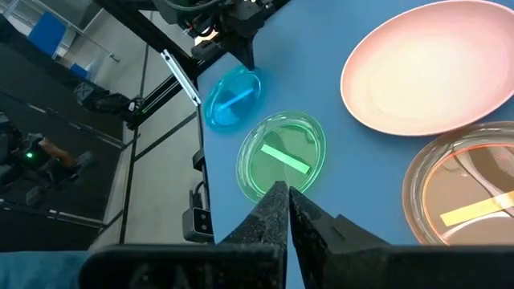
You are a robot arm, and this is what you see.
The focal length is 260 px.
depth to the green plate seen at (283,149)	414 millimetres.
